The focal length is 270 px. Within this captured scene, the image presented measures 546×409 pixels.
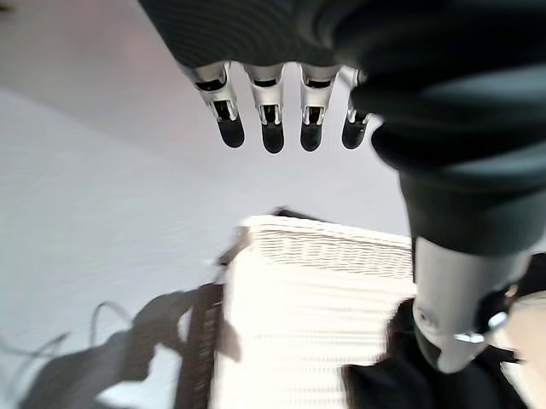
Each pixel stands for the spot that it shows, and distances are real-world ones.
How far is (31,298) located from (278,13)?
1.434 ft

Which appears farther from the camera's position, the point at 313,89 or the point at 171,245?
the point at 171,245

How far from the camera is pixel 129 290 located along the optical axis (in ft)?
1.21

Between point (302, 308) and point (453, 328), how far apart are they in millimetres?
217

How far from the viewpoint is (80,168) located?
42.9cm

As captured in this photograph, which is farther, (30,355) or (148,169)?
(148,169)

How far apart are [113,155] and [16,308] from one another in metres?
0.26

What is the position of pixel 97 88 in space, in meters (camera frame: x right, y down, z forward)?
(-0.350, -0.255, 0.517)

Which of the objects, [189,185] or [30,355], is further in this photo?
[189,185]

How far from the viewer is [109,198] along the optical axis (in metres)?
0.42

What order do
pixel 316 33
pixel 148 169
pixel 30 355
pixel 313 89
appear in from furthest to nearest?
pixel 148 169
pixel 30 355
pixel 313 89
pixel 316 33

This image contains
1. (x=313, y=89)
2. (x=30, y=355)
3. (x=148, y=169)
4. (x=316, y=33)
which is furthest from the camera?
(x=148, y=169)

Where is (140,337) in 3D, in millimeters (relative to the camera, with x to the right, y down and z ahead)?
(-180, 154, 348)

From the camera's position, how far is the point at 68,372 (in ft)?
1.02

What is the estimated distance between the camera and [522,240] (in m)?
0.08

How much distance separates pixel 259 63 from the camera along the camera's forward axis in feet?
0.26

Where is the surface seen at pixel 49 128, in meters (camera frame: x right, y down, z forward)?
(-0.382, -0.153, 0.445)

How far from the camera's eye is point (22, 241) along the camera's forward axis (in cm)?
35.9

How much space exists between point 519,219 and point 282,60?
0.08 metres

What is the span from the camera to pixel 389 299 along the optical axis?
1.169 ft

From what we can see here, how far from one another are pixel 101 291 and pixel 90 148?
0.813ft

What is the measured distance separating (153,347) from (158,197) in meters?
0.23

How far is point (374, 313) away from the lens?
1.116ft
